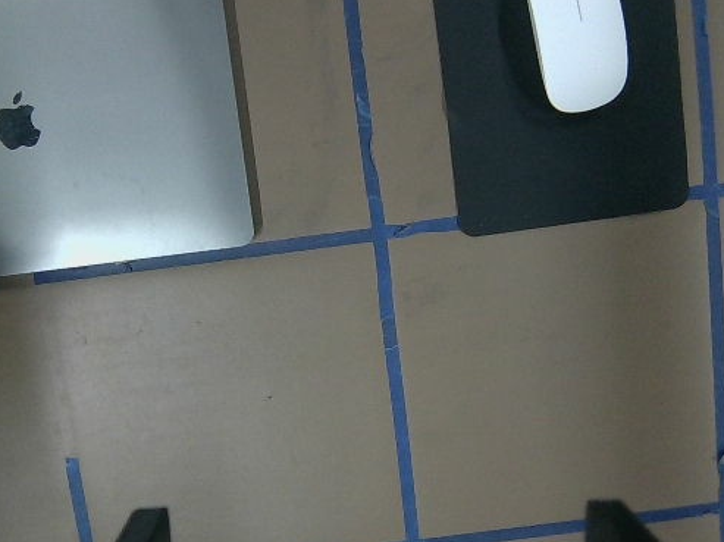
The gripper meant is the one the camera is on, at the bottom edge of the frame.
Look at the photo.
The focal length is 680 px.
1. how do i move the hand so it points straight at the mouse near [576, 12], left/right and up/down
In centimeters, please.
right: 15.3cm; up: 19.5cm
